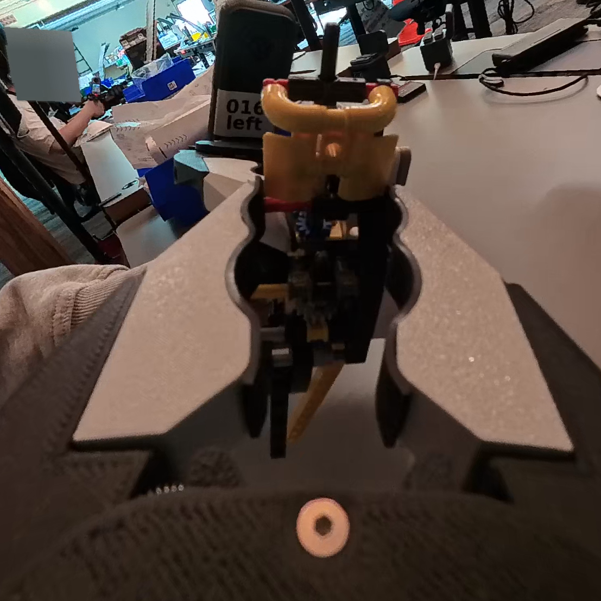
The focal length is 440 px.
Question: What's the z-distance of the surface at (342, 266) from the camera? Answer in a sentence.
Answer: I'd estimate 13.6cm.

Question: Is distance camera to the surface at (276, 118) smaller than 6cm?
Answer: no

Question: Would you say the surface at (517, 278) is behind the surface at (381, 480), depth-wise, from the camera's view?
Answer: yes

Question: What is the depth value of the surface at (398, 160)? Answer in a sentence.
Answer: I'd estimate 13.2cm.

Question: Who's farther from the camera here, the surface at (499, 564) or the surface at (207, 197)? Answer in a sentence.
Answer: The surface at (207, 197) sits farther back.

